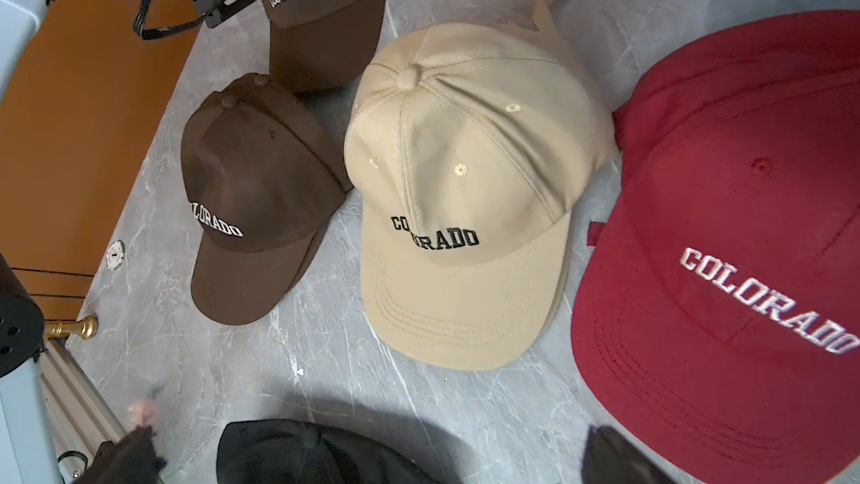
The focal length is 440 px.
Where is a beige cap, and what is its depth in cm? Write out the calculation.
Pixel: (480, 141)
Endpoints: (431, 363), (508, 28)
Span in the image = sqrt((508 - 431)^2 + (363 - 28)^2) = 344 px
True span ≈ 24.1 cm
Distance = focal length * true span / span in the image = 440 * 24.1 / 344 = 30.8 cm
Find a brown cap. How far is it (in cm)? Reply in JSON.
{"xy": [269, 184], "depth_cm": 39.8}
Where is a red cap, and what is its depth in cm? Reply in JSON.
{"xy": [795, 268], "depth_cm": 20.3}
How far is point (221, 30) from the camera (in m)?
0.631
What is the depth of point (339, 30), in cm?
48.3
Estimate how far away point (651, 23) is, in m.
0.354
